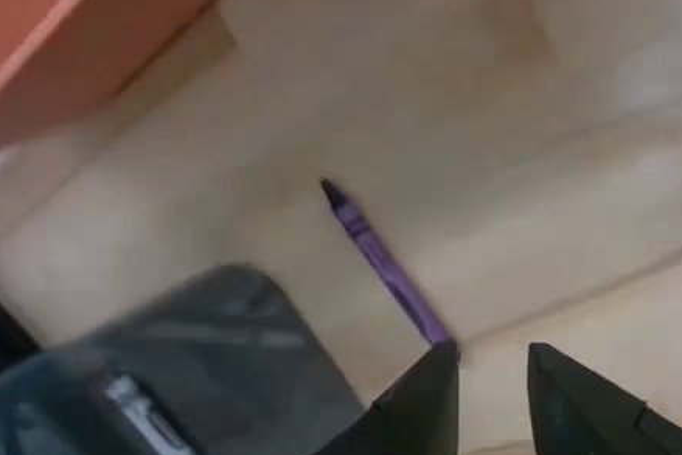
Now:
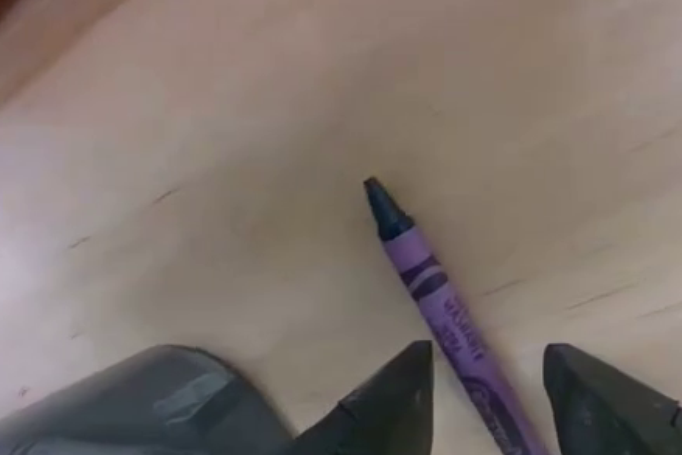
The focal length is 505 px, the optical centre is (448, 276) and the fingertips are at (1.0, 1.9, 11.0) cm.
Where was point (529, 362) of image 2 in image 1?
[424, 274]
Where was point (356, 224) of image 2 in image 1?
[320, 197]
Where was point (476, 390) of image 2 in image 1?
[393, 288]
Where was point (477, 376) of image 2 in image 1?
[392, 280]
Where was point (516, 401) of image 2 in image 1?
[419, 296]
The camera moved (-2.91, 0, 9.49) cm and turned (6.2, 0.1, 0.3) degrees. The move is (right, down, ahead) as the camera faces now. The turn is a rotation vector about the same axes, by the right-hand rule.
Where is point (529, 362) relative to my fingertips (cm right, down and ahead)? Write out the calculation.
Match in image 1: (424, 274)
Lens distortion: small
Without the rotation = (424, 274) rotated by (-6.2, -0.1, -0.3) degrees = (423, 329)
Parallax in x = 423 - 529 = -106 px
Pixels from centre = 423 - 448 = -25 px
Depth = (focal length * move right - pixels from centre * move ahead) / parallax = (505 * (-2.91) - (-25) * 9.49) / (-106) = (-1469.55 - (-237.25)) / (-106) = -1232.3 / (-106) = 11.6 cm
Right of the camera = (x - centre x) * depth / focal length = (529 - 448) * 11.6 / 505 = 1.9 cm
Down from the camera = (y - centre y) * depth / focal length = (362 - 276) * 11.6 / 505 = 2.0 cm
From the fingertips = (right, down, depth) - fingertips = (1.9, 2.0, 11.6) - (1.0, 1.9, 11.0) = (0.9, 0.1, 0.6) cm
Between the fingers? maybe
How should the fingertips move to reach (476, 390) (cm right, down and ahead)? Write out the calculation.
Match in image 1: (393, 288)
Lens distortion: small
Without the rotation = (393, 288) rotated by (-6.2, -0.1, -0.3) degrees = (392, 343)
Parallax in x = 392 - 476 = -84 px
Pixels from centre = 392 - 448 = -56 px
Depth = (focal length * move right - pixels from centre * move ahead) / parallax = (505 * (-2.91) - (-56) * 9.49) / (-84) = (-1469.55 - (-531.44)) / (-84) = -938.11 / (-84) = 11.2 cm
Right of the camera = (x - centre x) * depth / focal length = (476 - 448) * 11.2 / 505 = 0.6 cm
Down from the camera = (y - centre y) * depth / focal length = (390 - 276) * 11.2 / 505 = 2.5 cm
From the fingertips = (right, down, depth) - fingertips = (0.6, 2.5, 11.2) - (1.0, 1.9, 11.0) = (-0.4, 0.6, 0.2) cm
Between the fingers? yes
